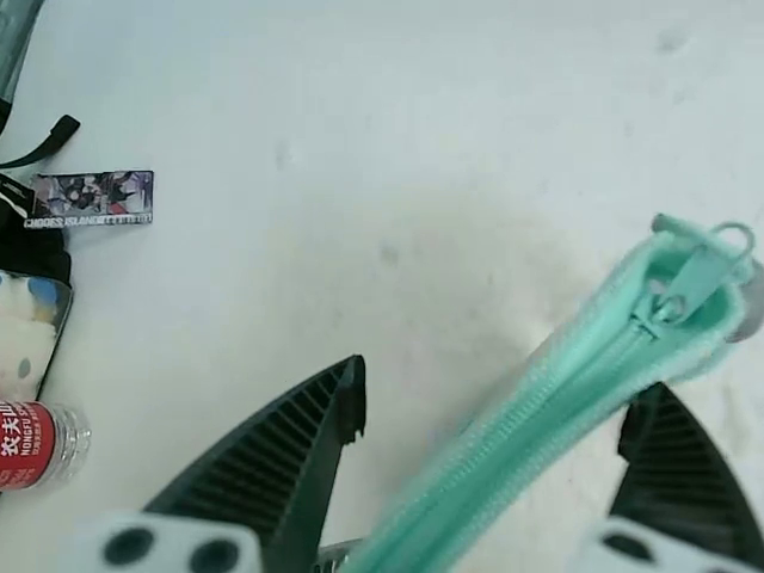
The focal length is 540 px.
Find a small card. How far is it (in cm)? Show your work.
Location: (115, 197)
Edge pixels: (87, 174), (90, 225)
Span in the image = √((90 − 87)² + (225 − 174)²) = 51 px
Physical span ≈ 4.6 cm
Depth = focal length × physical span ÷ span in the image = 540 × 4.6 ÷ 51 = 48.7 cm
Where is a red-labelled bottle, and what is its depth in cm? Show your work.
Location: (43, 438)
Edge pixels: (45, 405), (45, 482)
Span in the image = 482 − 405 = 77 px
Physical span ≈ 5.7 cm
Depth = focal length × physical span ÷ span in the image = 540 × 5.7 ÷ 77 = 40.0 cm
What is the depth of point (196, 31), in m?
0.47
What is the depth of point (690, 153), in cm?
31.7
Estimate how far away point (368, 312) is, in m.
0.36
